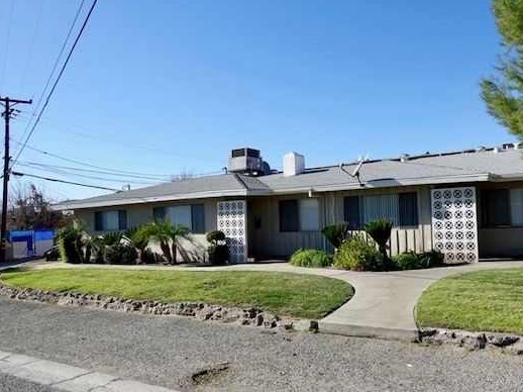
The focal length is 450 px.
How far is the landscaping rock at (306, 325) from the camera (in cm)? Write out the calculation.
Opposite edges: (292, 325), (317, 325)
Actual size ≈ 38.6 cm
Apparent size = 317 - 292 = 25 px
Distance from the camera = focal length · actual size / apparent size = 450 · 38.6 / 25 = 694.8 cm
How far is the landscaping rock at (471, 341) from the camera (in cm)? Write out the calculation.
Opposite edges: (460, 340), (486, 340)
Actual size ≈ 32.4 cm
Apparent size = 486 - 460 = 26 px
Distance from the camera = focal length · actual size / apparent size = 450 · 32.4 / 26 = 560.8 cm
